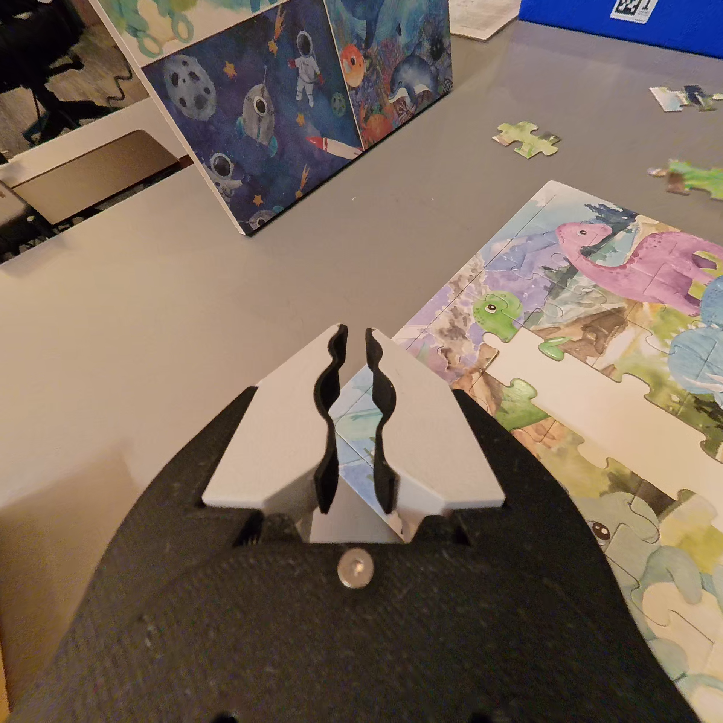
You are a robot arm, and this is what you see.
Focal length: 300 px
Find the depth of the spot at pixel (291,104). 24.0 centimetres
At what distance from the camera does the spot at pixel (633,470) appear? 16.2 centimetres
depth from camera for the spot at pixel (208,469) 7.1 centimetres
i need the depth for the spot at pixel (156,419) 19.3 centimetres
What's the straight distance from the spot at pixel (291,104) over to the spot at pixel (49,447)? 29.7 centimetres
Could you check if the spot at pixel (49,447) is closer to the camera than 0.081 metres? nope
